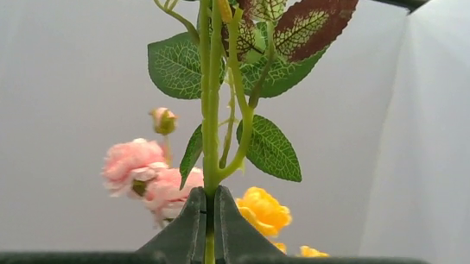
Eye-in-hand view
Which half of the frame is the better place to drop a tool that must not touch the bud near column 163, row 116, right or left?
Answer: Right
Placing a thin print of this photo face up on a lightbox and looking down, which side would the bud appear on: left or right?
Answer: Left
Is a rightward sweep from the image centre the one that risks meeting the pink flower near column 136, row 160?
Answer: No
Cropping in from just one edge, from which edge, bottom or top, would the pink flower near column 136, row 160 survive longer than the bud?
Answer: Top
